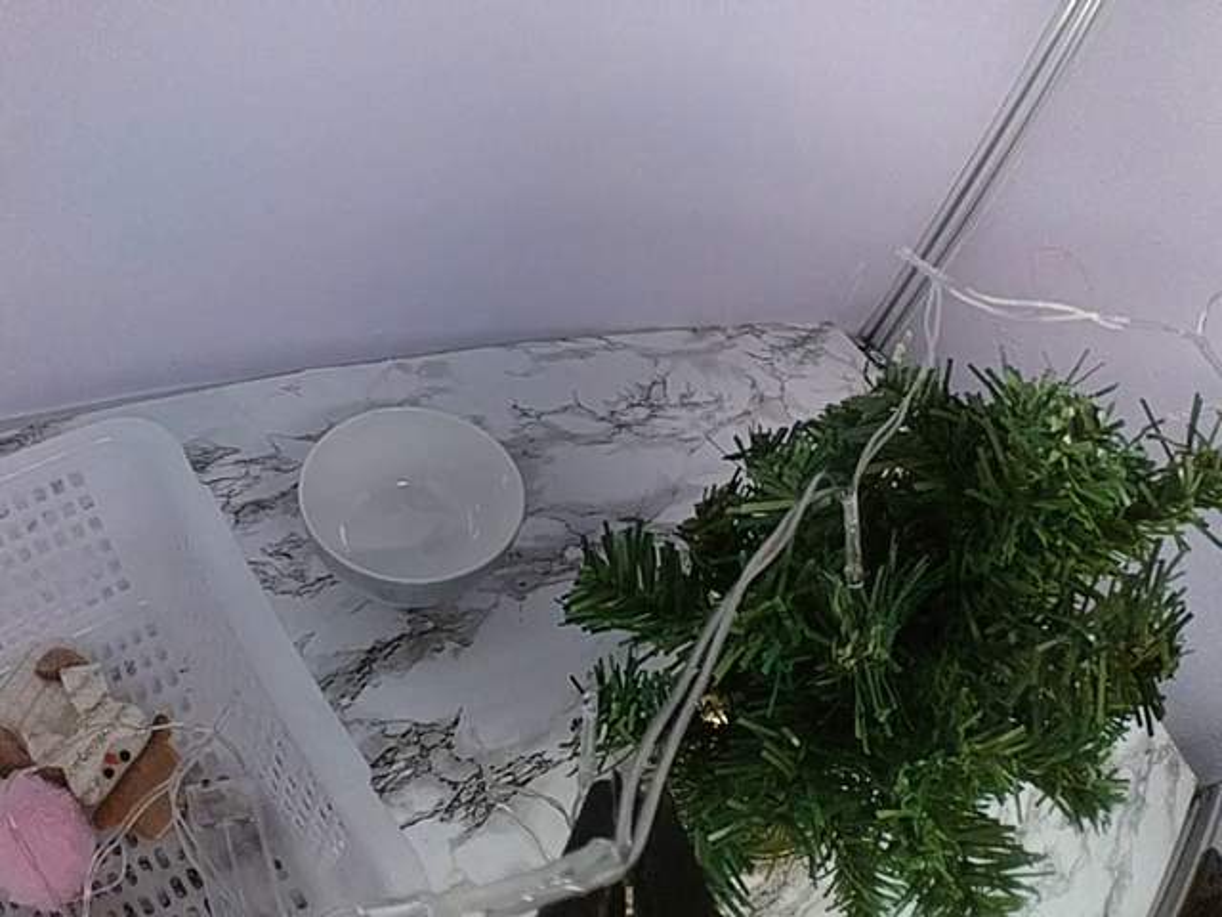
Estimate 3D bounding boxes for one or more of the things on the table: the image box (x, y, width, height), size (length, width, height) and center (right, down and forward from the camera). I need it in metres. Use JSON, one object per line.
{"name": "white bowl", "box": [298, 407, 227, 201], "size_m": [0.117, 0.116, 0.065], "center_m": [-0.111, 0.037, 0.343]}

